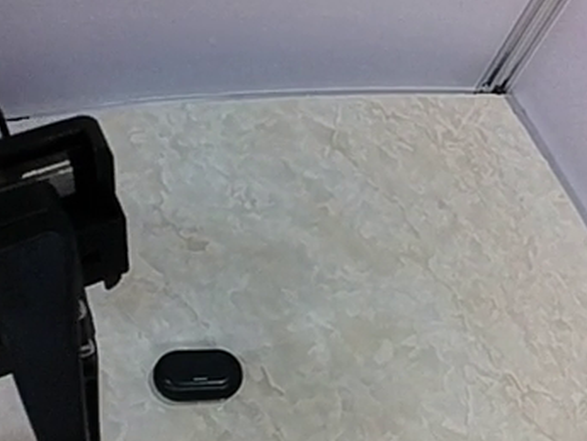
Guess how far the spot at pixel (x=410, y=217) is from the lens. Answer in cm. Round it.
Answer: about 58 centimetres
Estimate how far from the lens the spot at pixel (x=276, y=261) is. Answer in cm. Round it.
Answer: about 51 centimetres
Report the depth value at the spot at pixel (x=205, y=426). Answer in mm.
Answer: about 411 millimetres
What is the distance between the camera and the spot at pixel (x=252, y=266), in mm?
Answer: about 504 millimetres
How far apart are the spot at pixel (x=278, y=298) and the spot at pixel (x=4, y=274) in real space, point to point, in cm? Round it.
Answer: about 39 centimetres
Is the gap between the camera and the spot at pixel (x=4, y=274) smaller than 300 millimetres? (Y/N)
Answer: Y
